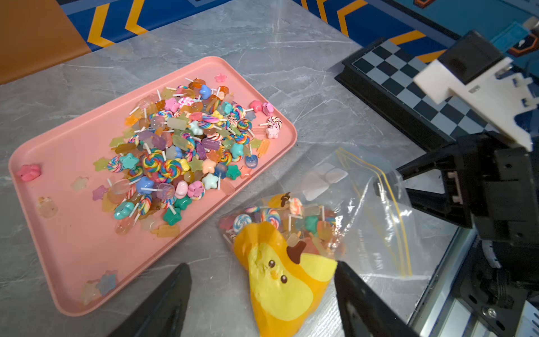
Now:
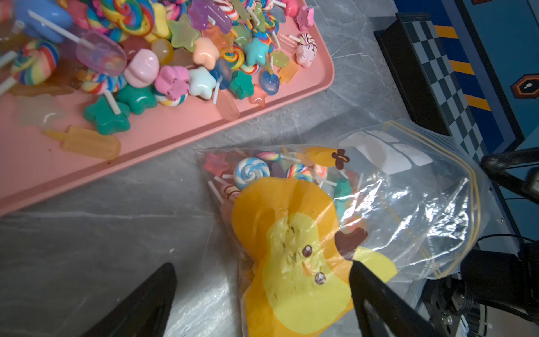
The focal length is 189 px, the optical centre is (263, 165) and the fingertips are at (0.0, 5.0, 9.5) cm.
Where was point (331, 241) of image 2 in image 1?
[285, 254]
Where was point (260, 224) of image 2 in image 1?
[246, 253]
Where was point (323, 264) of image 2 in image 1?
[284, 269]
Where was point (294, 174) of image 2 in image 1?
[264, 216]
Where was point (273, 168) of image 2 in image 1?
[255, 216]
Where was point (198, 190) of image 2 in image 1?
[220, 240]
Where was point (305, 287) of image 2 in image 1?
[276, 286]
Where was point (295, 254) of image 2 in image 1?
[263, 267]
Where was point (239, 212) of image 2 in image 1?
[235, 248]
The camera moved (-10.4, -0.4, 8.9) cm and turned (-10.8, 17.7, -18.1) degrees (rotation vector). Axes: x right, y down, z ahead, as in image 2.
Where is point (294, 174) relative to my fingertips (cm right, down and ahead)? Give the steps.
Match in image 1: (264, 216)
Lens distortion: small
Without the rotation = (264, 216) rotated by (10.8, -17.7, 18.1) degrees = (194, 170)
Parallax in x = 194 - 294 = -100 px
Pixels from centre = 194 - 263 = -69 px
Depth = (focal length · move right - pixels from centre · move ahead) / parallax = (189 · (-10.4) - (-69) · 8.9) / (-100) = (-1965.6 - (-614.1)) / (-100) = -1351.5 / (-100) = 13.5 cm
Right of the camera = (x - centre x) · depth / focal length = (294 - 263) · 13.5 / 189 = 2.2 cm
Down from the camera = (y - centre y) · depth / focal length = (174 - 165) · 13.5 / 189 = 0.6 cm
Offset = (right, down, depth) - fingertips = (2.2, 0.6, 13.5) - (0.0, 5.0, 9.5) = (2.2, -4.4, 4.0) cm
Between the fingers? no
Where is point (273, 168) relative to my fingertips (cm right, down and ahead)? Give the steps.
Match in image 1: (255, 216)
Lens distortion: small
Without the rotation = (255, 216) rotated by (10.8, -17.7, 18.1) degrees = (185, 167)
Parallax in x = 185 - 273 = -88 px
Pixels from centre = 185 - 263 = -78 px
Depth = (focal length · move right - pixels from centre · move ahead) / parallax = (189 · (-10.4) - (-78) · 8.9) / (-88) = (-1965.6 - (-694.2)) / (-88) = -1271.4 / (-88) = 14.4 cm
Right of the camera = (x - centre x) · depth / focal length = (273 - 263) · 14.4 / 189 = 0.8 cm
Down from the camera = (y - centre y) · depth / focal length = (168 - 165) · 14.4 / 189 = 0.2 cm
Offset = (right, down, depth) - fingertips = (0.8, 0.2, 14.4) - (0.0, 5.0, 9.5) = (0.8, -4.8, 4.9) cm
Between the fingers? no
